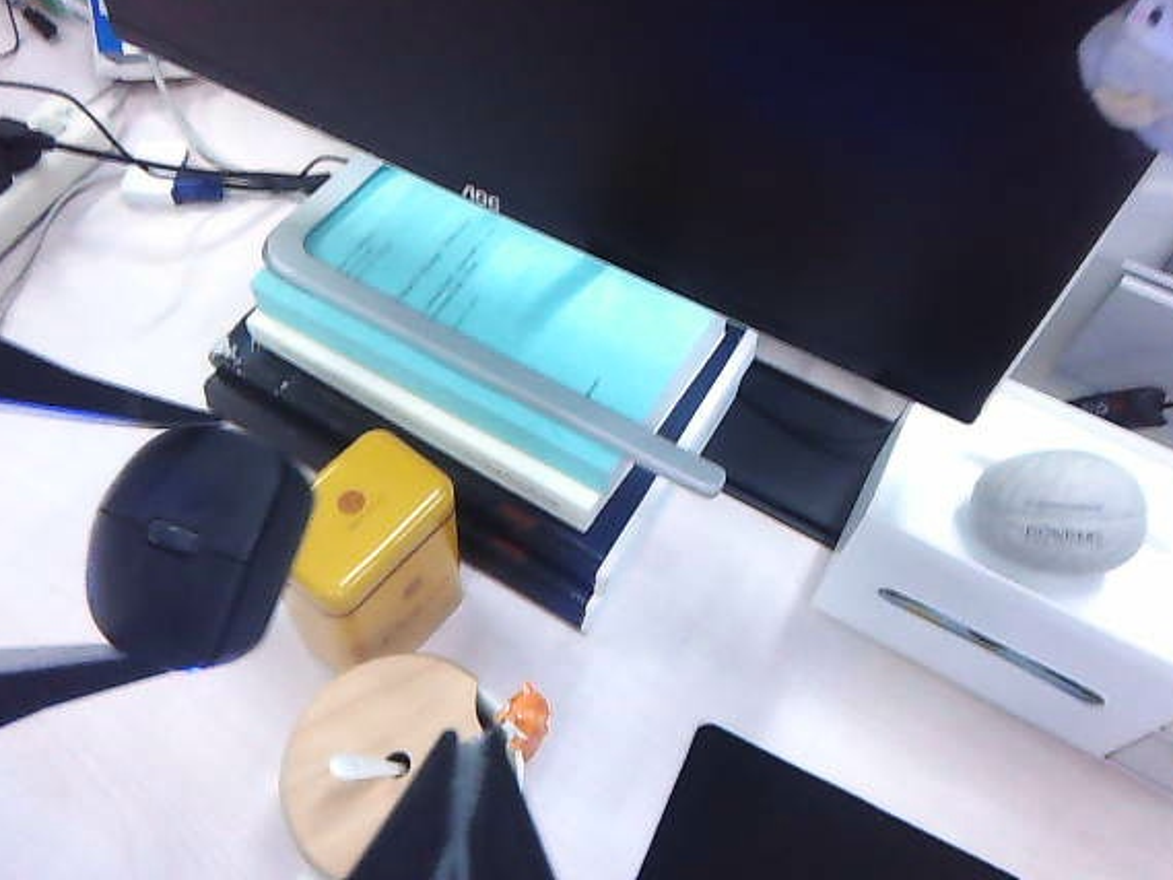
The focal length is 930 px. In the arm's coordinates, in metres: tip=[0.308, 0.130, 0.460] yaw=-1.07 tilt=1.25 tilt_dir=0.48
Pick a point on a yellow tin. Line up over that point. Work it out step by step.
Yellow tin: at (376, 518)
Going straight down, the gripper lands: below the picture
Gap right in the picture: about -0.067 m
Gap up in the picture: about 0.200 m
Picture right, in the arm's axes = (cos(yaw), sin(yaw)) = (cos(-1.07), sin(-1.07)) = (0.480, -0.877)
Picture up, in the arm's axes = (-sin(yaw), cos(yaw)) = (0.877, 0.480)
Move = gap right * picture right + gap up * picture up = -0.067 * (0.480, -0.877) + 0.200 * (0.877, 0.480) = (0.143, 0.155) m
New position = tip + move = (0.308, 0.130) + (0.143, 0.155) = (0.451, 0.285) m
Length of the move = sqrt(0.143^2 + 0.155^2) = 0.211 m
Lined up before the move (within 0.02 m)? 0.211 >= 0.02, so no
